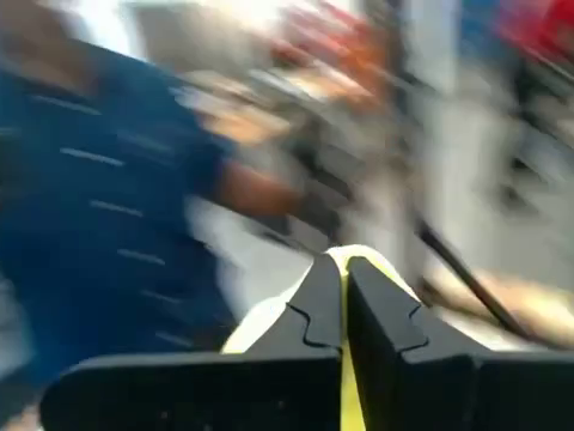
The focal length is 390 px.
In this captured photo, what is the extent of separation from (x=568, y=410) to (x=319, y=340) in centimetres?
3.4

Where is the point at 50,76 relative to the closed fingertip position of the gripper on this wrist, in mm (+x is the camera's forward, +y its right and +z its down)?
(384, -308, -191)

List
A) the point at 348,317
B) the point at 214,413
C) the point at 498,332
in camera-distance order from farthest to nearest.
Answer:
the point at 498,332
the point at 348,317
the point at 214,413

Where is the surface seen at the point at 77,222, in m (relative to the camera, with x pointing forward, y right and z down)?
(0.521, -0.275, 0.009)

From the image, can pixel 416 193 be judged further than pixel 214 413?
Yes

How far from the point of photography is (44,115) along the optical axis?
49.3cm

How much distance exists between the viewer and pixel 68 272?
0.531 metres

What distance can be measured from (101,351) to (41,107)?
34.5cm

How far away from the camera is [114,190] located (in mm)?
536

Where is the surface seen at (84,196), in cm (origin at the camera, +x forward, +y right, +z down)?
(52.0, -26.5, -2.4)

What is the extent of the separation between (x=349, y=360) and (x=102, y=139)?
20.47 inches

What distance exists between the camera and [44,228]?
50.7 cm

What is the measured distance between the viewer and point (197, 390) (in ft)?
0.119

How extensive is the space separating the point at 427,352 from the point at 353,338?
0.032 metres

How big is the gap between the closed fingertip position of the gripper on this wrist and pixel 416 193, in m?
0.709

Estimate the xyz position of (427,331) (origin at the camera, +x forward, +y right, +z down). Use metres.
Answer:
(0.065, 0.024, 0.020)

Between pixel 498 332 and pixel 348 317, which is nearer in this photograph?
pixel 348 317

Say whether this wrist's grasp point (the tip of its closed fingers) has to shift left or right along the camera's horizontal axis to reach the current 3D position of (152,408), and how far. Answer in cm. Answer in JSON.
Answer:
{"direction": "left", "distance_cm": 2.9}

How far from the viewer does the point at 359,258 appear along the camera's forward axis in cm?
10.3

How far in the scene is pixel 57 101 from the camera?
0.499 metres

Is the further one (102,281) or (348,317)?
(102,281)

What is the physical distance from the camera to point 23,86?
48.4 centimetres

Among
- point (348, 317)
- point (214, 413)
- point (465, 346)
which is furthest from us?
point (348, 317)

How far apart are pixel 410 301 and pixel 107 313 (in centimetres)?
57.7

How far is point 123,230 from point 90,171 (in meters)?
0.089

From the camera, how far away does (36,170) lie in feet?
1.613

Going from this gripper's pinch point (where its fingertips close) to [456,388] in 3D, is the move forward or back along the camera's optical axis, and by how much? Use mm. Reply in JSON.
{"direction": "back", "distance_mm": 65}
